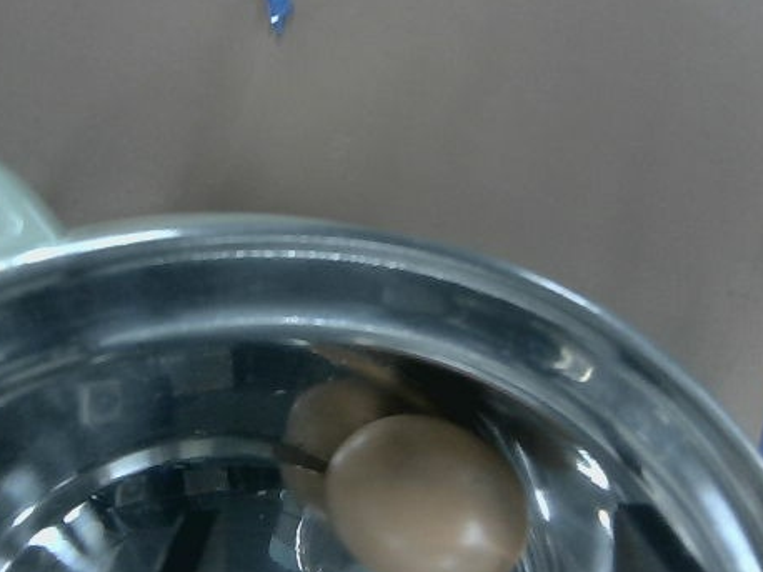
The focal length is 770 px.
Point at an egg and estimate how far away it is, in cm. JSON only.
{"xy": [425, 502], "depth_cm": 18.5}
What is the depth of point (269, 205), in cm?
25.0
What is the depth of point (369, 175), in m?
0.259
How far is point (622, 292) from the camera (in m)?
0.290
